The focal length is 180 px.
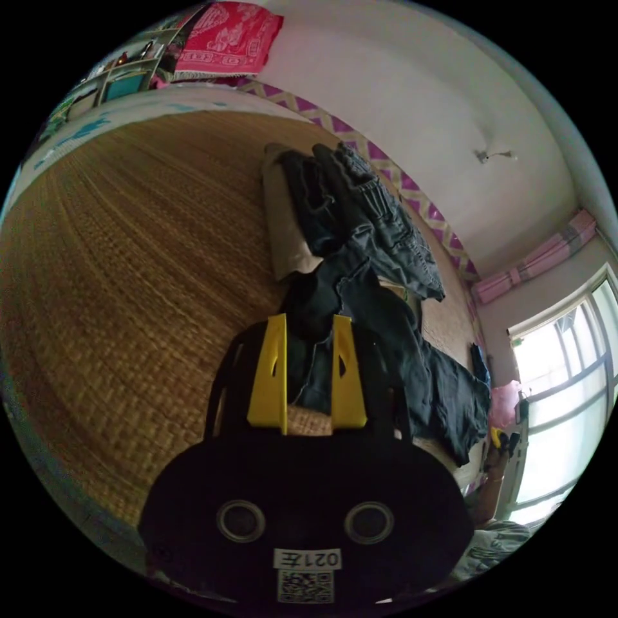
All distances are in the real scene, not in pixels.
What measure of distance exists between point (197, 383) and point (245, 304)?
0.110 meters

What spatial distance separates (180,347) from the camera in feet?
0.522

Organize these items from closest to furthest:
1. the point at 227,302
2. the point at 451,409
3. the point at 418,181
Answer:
1. the point at 227,302
2. the point at 451,409
3. the point at 418,181

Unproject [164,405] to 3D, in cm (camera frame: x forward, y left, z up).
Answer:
(12.8, 14.2, -8.7)

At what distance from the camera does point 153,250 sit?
0.561 feet

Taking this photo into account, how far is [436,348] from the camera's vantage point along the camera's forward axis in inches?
20.00

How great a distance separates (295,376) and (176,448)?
153mm

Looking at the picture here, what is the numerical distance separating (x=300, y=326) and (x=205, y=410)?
146mm

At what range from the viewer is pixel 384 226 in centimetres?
25.6

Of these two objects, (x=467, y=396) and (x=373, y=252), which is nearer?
(x=373, y=252)

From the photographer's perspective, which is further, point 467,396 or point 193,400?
point 467,396

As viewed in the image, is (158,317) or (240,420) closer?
(240,420)

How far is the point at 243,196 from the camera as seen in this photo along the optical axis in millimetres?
283

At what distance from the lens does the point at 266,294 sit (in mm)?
239

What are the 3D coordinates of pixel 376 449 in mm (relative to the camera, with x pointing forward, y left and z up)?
(47, -21, -43)

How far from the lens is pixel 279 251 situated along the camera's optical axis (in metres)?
0.249

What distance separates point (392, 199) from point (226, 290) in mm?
278

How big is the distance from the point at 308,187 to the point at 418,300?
1.636 feet

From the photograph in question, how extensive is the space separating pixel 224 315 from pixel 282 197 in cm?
21.9

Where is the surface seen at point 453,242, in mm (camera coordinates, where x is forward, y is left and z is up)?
(1690, -1695, 868)

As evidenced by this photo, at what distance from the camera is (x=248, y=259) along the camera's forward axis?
243 millimetres

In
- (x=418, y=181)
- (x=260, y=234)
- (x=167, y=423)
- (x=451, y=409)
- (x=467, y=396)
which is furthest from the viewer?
(x=418, y=181)

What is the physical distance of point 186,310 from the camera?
175mm
